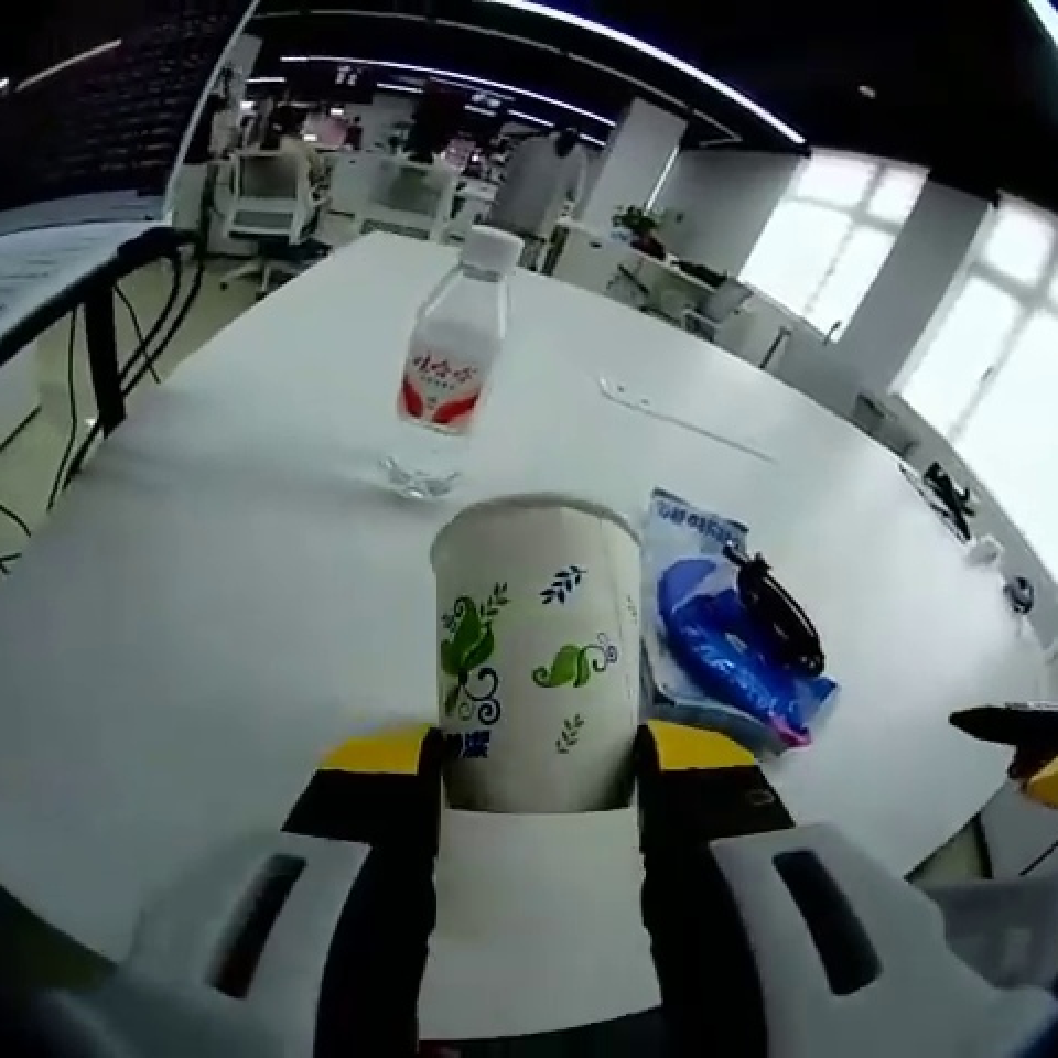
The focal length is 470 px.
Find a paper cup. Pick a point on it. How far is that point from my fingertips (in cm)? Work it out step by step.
Where the fingertips would meet: at (529, 706), depth ≈ 12.4 cm
Paper cup: at (536, 571), depth ≈ 11.4 cm
Forward = object depth - fingertip depth = 11.4 - 12.4 = -1.0 cm
Right of the fingertips ≈ 0.2 cm
Down from the fingertips ≈ -3.9 cm
Distance = √(forward² + right² + down²) = √((-1.0)² + 0.2² + (-3.9)²) = 4.0 cm
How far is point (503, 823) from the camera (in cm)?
18.4
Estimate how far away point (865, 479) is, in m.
0.847
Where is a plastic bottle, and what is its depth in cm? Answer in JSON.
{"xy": [459, 336], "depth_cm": 23.3}
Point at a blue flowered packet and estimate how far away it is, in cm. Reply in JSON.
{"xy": [713, 677], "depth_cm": 26.2}
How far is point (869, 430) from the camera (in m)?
1.991
